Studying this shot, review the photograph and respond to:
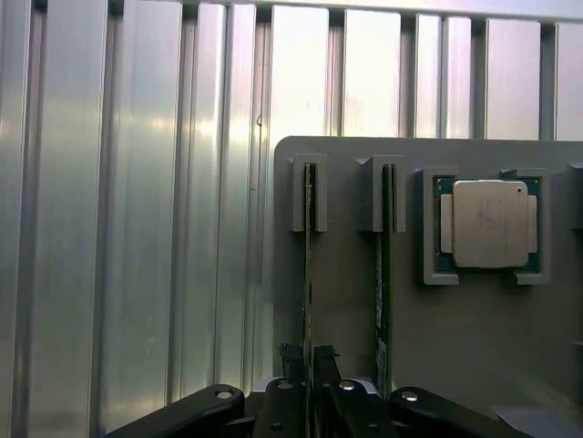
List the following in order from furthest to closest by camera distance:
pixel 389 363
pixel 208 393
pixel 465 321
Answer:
pixel 465 321 > pixel 389 363 > pixel 208 393

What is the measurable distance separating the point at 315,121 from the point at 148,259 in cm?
11.5

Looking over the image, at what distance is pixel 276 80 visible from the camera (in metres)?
0.193

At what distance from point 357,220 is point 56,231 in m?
0.157

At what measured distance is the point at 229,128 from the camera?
19.2 centimetres

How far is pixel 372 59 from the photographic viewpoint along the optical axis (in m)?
0.195

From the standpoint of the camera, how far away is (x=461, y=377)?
0.185m

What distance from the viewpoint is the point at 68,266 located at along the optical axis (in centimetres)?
18.6

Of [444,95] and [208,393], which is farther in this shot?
[444,95]

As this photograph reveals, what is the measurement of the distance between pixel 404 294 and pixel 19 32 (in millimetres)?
244

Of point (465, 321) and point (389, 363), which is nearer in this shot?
point (389, 363)

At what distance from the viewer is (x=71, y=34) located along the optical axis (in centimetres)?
18.9

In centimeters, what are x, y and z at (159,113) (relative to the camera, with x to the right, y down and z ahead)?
(-7.0, -5.8, 19.0)

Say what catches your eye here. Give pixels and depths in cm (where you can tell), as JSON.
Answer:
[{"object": "square silver-lidded processor chip", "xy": [490, 224], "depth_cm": 17.3}, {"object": "flat grey plastic tray", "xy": [344, 236], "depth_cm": 18.5}, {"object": "ram", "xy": [309, 265]}]

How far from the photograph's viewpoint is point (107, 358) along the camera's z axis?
0.186 m

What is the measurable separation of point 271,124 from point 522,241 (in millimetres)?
139

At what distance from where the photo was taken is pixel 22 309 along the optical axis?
0.607ft

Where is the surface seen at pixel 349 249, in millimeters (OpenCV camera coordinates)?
(30, 14, 185)
